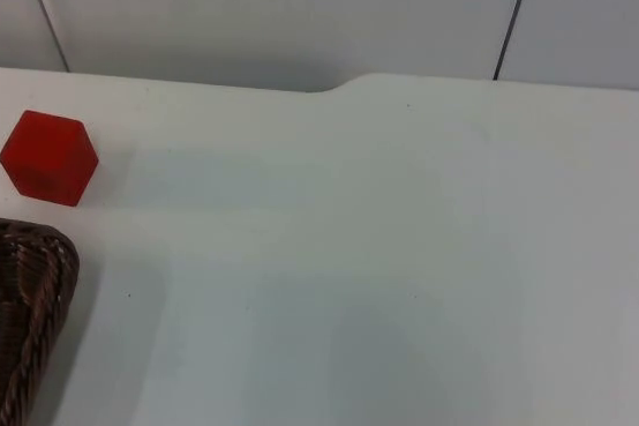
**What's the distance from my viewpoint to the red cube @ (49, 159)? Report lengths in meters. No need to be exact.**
0.53m

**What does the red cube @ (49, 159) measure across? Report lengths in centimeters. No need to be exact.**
7cm

